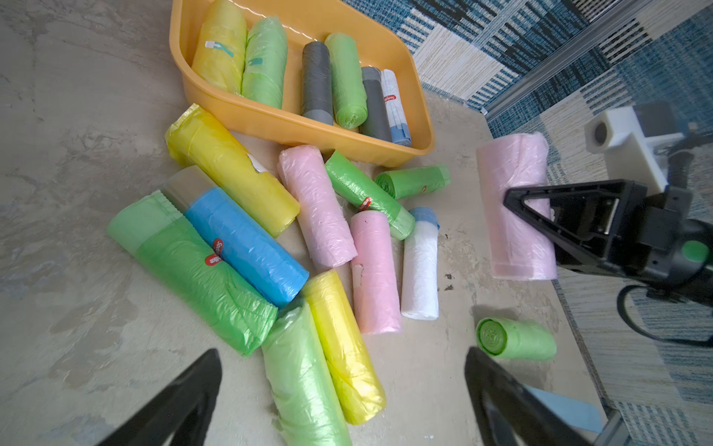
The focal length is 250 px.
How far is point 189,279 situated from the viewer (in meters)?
0.192

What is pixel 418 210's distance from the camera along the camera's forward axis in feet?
1.203

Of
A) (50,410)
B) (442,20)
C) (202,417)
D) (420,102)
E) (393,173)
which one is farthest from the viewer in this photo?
(442,20)

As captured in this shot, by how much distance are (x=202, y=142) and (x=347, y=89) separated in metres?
0.216

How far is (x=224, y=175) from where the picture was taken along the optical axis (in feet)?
0.780

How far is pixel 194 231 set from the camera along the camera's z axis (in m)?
0.210

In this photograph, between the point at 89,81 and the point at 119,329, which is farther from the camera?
the point at 89,81

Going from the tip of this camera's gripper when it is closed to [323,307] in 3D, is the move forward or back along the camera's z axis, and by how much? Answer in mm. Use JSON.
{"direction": "forward", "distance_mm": 147}

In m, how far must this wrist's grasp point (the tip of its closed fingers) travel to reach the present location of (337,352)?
0.155

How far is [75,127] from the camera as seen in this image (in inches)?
8.85

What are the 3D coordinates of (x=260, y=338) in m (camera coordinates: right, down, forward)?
(-0.067, 0.092, 0.200)

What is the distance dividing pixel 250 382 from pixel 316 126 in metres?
0.242

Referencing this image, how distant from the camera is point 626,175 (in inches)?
8.90

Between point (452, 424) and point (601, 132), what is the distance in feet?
1.118

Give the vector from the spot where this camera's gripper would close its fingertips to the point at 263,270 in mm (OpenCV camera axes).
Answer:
(-73, -6, 127)

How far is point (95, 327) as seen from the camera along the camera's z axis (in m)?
0.187

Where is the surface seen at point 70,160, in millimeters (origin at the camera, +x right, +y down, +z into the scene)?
(-237, -46, 215)

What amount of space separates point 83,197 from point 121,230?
0.217 ft

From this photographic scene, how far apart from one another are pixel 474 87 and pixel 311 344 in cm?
71.2

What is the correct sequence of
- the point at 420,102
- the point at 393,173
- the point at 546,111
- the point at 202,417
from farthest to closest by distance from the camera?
the point at 546,111 → the point at 420,102 → the point at 393,173 → the point at 202,417

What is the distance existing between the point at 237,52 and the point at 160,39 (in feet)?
0.324

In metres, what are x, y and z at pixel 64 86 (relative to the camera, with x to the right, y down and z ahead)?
(-0.262, -0.114, 0.232)

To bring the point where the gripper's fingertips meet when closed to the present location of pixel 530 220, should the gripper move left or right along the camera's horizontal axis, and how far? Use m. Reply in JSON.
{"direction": "right", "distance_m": 0.166}

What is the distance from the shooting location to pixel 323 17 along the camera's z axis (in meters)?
0.397

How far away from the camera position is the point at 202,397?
0.081 metres

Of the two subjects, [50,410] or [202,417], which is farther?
[50,410]

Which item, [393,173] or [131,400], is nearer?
[131,400]
